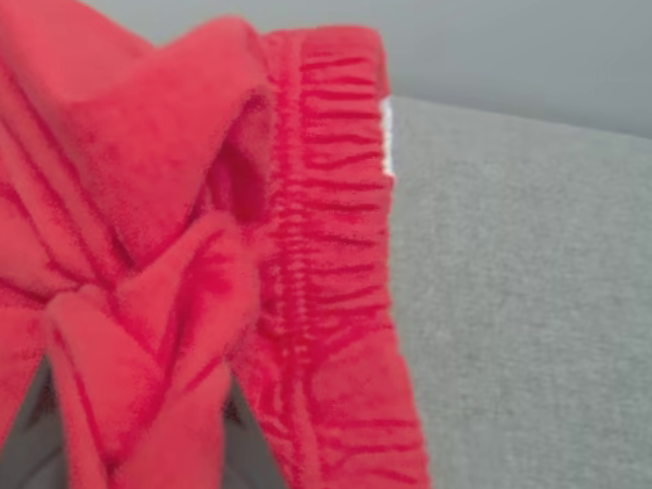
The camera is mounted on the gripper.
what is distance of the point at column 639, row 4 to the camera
about 531 millimeters

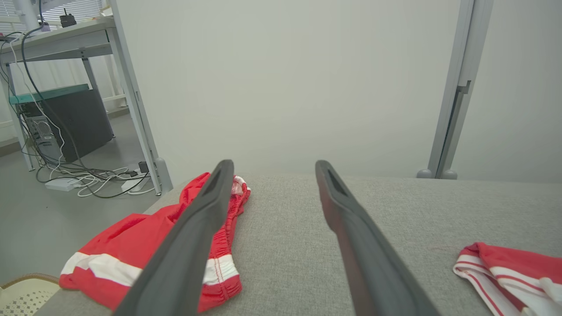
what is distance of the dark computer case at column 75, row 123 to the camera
about 1496 millimeters

